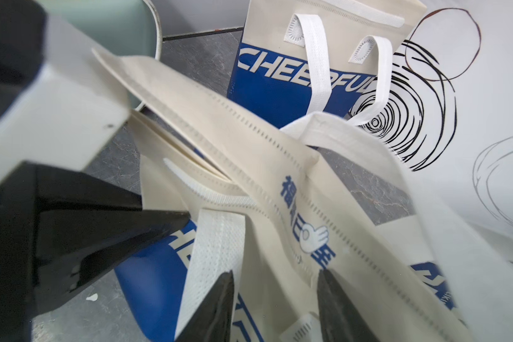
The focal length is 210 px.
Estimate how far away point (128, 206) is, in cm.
12.0
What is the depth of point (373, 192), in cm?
45.8
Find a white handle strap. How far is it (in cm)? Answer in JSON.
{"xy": [306, 34], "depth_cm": 20.5}
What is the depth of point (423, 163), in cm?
49.9
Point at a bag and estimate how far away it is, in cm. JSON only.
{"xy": [312, 15], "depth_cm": 21.3}
